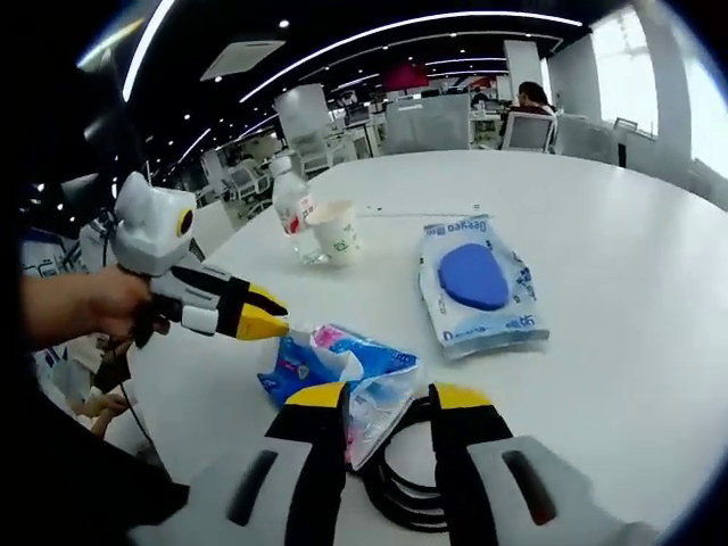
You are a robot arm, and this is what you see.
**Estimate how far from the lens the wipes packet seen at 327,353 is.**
Roughly 0.167 meters from the viewpoint.

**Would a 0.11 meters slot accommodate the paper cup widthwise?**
Yes.

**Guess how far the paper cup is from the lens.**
The paper cup sits about 0.316 meters away.

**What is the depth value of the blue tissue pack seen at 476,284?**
Its depth is about 0.260 meters.

